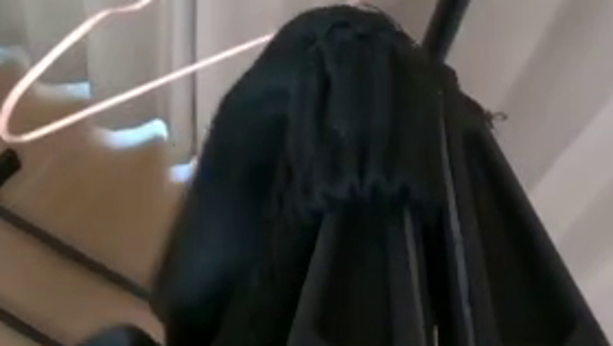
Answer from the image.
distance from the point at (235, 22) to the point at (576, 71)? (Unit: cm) 53.9 cm
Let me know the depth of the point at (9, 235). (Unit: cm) 143.8 cm
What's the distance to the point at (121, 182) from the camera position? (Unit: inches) 60.3 in
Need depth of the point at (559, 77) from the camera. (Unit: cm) 95.7 cm
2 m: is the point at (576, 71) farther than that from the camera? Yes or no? no
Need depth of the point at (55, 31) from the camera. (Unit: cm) 144.7 cm
